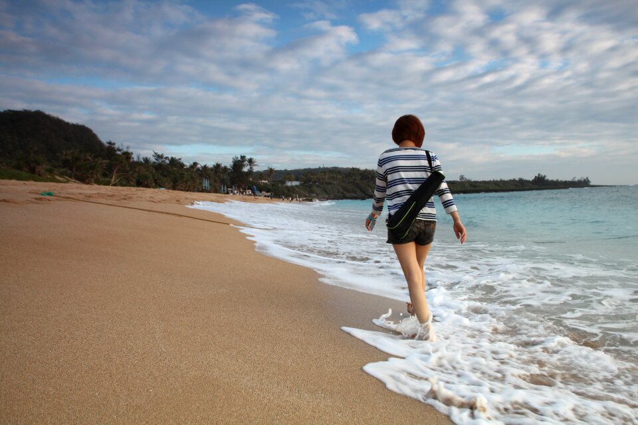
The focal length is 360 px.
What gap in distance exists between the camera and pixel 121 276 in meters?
3.27

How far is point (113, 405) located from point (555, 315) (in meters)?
3.72

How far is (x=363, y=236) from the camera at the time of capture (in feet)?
33.0

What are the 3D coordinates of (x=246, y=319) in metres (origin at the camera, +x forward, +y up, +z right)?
(2.72, -0.81, -0.55)

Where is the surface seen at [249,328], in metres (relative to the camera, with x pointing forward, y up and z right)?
(2.56, -0.82, -0.49)

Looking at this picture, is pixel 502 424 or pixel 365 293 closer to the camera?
pixel 502 424

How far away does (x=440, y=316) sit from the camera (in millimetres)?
3445

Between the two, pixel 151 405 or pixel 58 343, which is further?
pixel 58 343

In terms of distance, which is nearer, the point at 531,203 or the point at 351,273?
the point at 351,273

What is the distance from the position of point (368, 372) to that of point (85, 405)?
4.72 ft

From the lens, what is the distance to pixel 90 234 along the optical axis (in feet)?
15.8

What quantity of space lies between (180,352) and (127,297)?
1.02 meters

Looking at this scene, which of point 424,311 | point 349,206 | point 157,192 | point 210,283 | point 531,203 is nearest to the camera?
point 424,311

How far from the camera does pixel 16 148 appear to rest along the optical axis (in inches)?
2862

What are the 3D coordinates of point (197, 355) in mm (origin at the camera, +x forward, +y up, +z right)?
(2057, -818, -693)

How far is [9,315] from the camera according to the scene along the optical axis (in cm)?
219

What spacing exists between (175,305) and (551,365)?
2.74 metres

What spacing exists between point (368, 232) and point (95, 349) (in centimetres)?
971

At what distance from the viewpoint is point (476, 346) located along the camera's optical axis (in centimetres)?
271

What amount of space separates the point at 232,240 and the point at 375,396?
526 centimetres

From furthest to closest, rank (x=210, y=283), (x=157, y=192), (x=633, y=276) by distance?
(x=157, y=192) > (x=633, y=276) > (x=210, y=283)

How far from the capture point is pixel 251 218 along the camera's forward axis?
1380 cm

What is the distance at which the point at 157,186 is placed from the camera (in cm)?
5609
